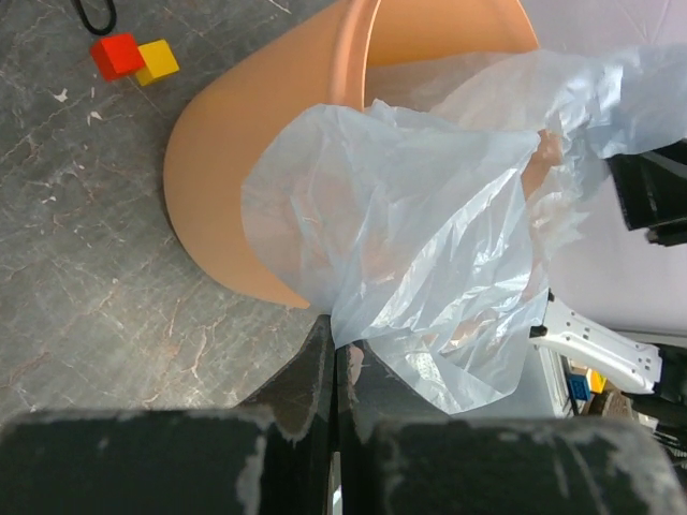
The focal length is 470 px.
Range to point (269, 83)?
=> about 26.1 centimetres
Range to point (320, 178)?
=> about 15.4 centimetres
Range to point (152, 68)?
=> about 36.1 centimetres
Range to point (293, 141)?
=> about 16.2 centimetres
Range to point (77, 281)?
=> about 34.6 centimetres
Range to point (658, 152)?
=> about 40.2 centimetres
